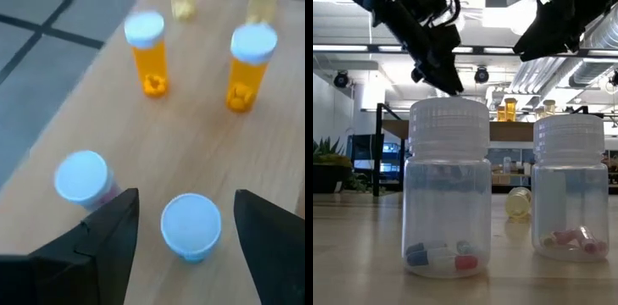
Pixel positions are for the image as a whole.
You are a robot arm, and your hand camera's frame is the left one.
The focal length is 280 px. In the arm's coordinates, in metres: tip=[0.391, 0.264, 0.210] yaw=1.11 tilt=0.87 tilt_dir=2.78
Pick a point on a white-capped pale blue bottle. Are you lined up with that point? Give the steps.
White-capped pale blue bottle: pixel (190, 228)
Going straight down, the gripper lands at: (193, 211)
Offset right in the image ≈ -0.001 m
Offset up in the image ≈ -0.007 m
Image right, in the arm's axes = (cos(yaw), sin(yaw)) = (cos(1.11), sin(1.11)) = (0.445, 0.896)
Image up, in the arm's axes = (-sin(yaw), cos(yaw)) = (-0.896, 0.445)
Move = offset right × image right + offset up × image up = -0.001 × (0.445, 0.896) + (-0.007) × (-0.896, 0.445) = (0.006, -0.004) m
Goal = tip + move = (0.391, 0.264) + (0.006, -0.004) = (0.397, 0.260) m
Distance to move = √(0.006² + (-0.004)²) = 0.007 m
Lined up (within 0.02 m)? 0.007 < 0.02, so yes
